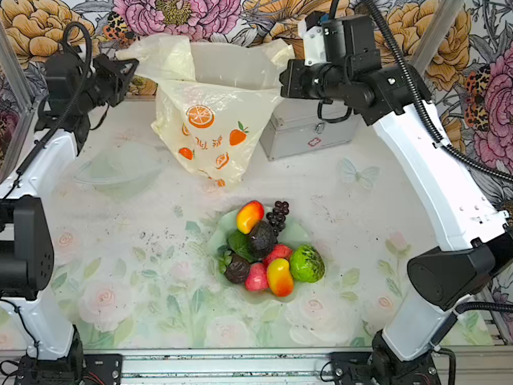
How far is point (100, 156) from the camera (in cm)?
108.7
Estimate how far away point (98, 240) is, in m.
0.935
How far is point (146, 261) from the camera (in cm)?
90.5
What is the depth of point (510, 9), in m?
0.851
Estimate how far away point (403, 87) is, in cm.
50.2
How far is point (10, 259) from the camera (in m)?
0.489
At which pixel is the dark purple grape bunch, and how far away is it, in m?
(276, 218), 0.903 m
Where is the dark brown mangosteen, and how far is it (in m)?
(237, 270), 0.808 m
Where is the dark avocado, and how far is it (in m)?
(263, 236), 0.830 m
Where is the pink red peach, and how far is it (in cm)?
(256, 280), 81.4 cm
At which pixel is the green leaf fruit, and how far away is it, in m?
(239, 242), 0.864 m
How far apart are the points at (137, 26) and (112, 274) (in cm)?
65.1
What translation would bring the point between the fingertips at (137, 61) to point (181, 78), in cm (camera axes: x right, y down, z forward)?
9.7, 3.8, -1.2
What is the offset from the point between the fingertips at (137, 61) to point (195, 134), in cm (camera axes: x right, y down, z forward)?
12.9, 16.0, -3.3
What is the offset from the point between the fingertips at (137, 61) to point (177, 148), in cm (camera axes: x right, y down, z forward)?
8.6, 19.2, 4.3
